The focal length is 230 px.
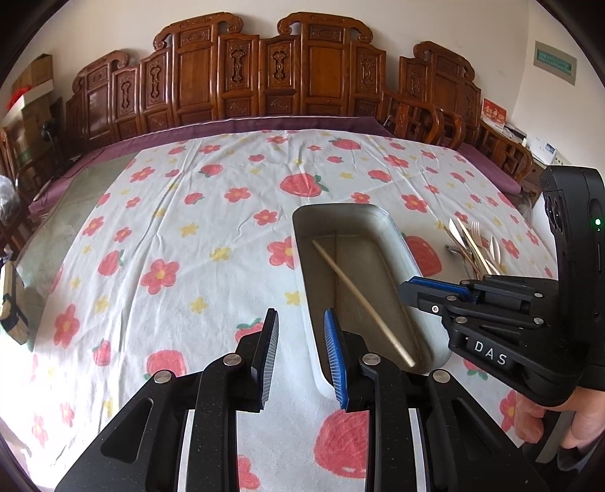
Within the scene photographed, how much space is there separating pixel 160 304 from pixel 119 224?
21.3 centimetres

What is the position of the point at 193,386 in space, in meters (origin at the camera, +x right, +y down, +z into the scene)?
(-0.040, 0.048, 0.070)

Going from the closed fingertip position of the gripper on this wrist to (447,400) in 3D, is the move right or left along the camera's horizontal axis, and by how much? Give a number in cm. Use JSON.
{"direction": "right", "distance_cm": 4.6}

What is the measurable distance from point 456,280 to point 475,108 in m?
1.668

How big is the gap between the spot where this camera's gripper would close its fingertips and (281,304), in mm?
117

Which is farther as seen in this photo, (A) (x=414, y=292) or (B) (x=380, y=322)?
(B) (x=380, y=322)

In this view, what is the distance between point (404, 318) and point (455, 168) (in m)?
0.564

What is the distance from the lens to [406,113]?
843 millimetres

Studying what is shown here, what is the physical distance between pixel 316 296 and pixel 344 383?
0.179 m

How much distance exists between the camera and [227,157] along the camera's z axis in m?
0.466

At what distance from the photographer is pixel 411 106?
0.796 meters

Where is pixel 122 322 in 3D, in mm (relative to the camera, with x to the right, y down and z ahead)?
(-215, 77, 209)

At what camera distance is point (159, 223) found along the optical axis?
0.319m

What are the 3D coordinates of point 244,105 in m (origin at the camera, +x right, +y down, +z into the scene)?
(-0.303, -0.807, 1.013)

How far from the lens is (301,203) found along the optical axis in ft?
1.187

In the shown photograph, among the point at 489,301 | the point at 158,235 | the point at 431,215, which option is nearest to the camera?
the point at 489,301

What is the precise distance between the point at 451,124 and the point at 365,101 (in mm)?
531

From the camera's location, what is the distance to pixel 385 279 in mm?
273

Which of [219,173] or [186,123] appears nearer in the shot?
[219,173]

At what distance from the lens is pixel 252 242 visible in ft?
0.993

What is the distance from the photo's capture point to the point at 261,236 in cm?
30.9

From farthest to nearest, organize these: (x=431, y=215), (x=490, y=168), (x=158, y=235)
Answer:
(x=490, y=168) > (x=431, y=215) > (x=158, y=235)

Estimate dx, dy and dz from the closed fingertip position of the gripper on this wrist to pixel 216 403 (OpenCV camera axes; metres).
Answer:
(-0.025, 0.009, -0.074)

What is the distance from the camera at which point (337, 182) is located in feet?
1.345

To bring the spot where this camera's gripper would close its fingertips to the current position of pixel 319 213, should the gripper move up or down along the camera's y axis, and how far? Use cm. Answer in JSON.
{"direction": "up", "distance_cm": 8.9}

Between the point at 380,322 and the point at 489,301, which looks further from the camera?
the point at 380,322

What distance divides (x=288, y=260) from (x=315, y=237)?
0.051 meters
